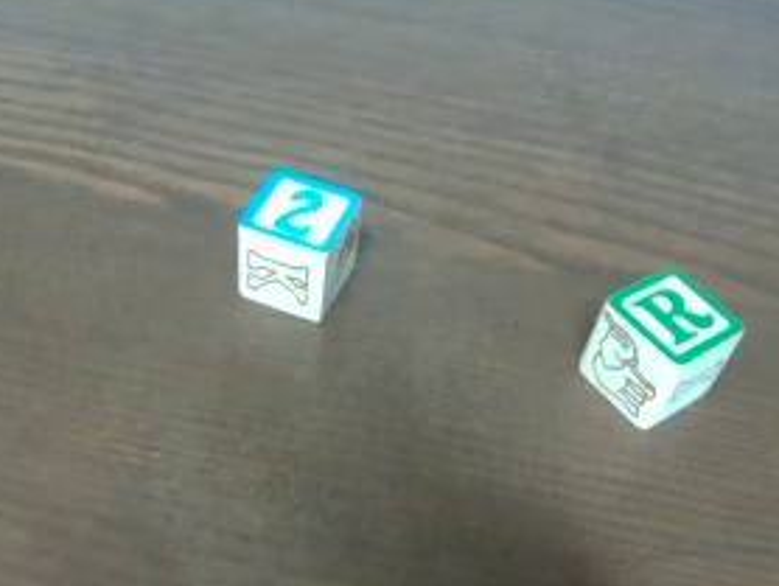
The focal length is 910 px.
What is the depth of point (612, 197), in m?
0.33
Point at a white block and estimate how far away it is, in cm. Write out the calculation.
Position in the image: (304, 217)
Edge pixels: (276, 306), (317, 181)
Size in pixels = sqrt((317 - 276)**2 + (306 - 181)**2) = 132 px
True size ~ 4.0 cm
Depth = focal length * true size / size in pixels = 910 * 4.0 / 132 = 27.6 cm
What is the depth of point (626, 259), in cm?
31.4
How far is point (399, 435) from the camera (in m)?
0.26
